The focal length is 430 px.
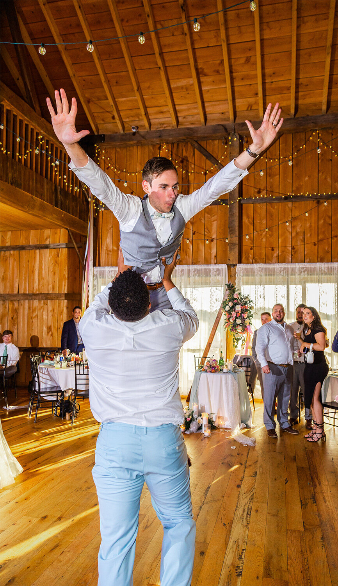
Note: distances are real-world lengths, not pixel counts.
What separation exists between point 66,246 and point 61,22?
4.33 meters

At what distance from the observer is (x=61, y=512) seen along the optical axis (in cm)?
349

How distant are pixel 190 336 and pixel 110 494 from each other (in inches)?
30.3

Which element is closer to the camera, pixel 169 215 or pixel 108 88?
pixel 169 215

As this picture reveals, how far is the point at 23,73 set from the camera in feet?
27.2

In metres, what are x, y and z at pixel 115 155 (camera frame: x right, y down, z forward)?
(-1.26, -3.23, 10.09)

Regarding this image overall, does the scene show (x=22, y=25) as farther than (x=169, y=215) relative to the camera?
Yes

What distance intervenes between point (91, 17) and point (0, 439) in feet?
24.8

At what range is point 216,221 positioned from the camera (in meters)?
9.44

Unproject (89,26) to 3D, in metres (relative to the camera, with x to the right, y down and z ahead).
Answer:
(-1.48, -4.97, 8.02)

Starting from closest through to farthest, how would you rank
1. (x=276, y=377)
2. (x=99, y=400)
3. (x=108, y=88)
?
(x=99, y=400)
(x=276, y=377)
(x=108, y=88)

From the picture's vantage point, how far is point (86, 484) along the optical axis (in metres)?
4.11

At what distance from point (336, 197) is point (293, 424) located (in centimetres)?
472

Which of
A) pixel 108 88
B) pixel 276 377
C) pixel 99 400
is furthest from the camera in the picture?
pixel 108 88

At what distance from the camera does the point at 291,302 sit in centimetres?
877

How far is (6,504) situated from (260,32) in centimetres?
823

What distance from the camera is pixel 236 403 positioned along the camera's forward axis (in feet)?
20.1

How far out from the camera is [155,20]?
7836 millimetres

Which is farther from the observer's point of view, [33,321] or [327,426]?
[33,321]

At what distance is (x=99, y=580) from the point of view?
6.20 ft

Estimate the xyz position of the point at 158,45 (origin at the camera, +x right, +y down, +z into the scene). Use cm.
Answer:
(-20, -460, 796)

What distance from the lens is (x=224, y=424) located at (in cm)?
613

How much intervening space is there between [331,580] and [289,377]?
11.8 ft
